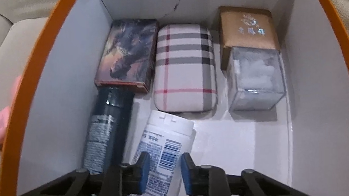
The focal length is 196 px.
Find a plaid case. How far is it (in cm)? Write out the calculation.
Pixel: (185, 64)
Endpoints: (154, 68), (215, 68)
Span in the image = 215 - 154 = 61 px
True span ≈ 6.2 cm
Depth = focal length × true span / span in the image = 196 × 6.2 / 61 = 19.9 cm
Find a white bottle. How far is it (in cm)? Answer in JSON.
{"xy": [167, 144], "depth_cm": 14.5}
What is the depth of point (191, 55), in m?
0.20
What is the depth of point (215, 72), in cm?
20.6
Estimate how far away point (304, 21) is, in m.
0.14
